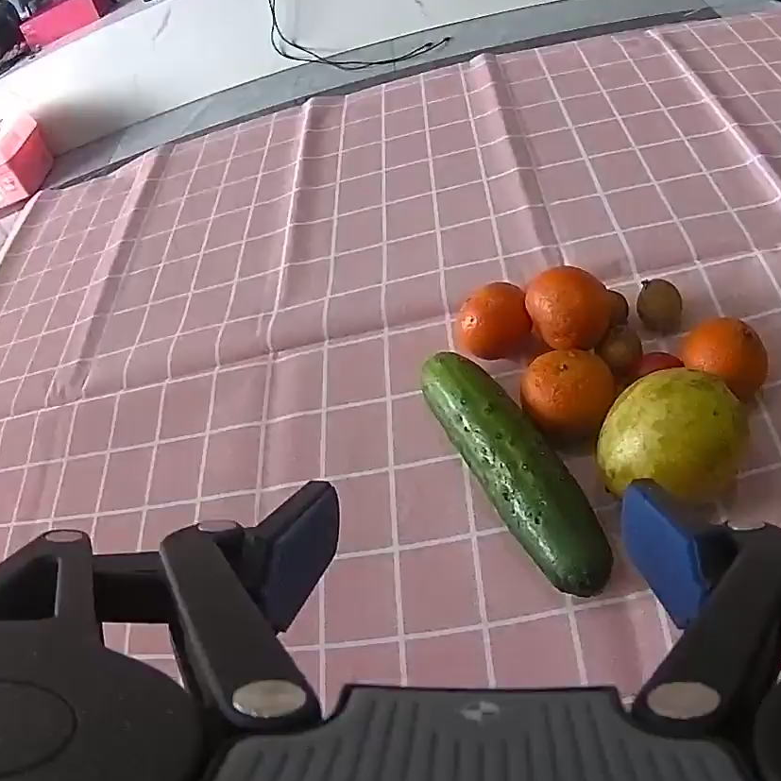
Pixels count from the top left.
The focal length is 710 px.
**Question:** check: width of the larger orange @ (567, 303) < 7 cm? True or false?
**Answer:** true

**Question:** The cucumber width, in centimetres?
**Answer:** I'd say 3.5 cm.

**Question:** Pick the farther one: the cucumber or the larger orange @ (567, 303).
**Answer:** The larger orange is deeper.

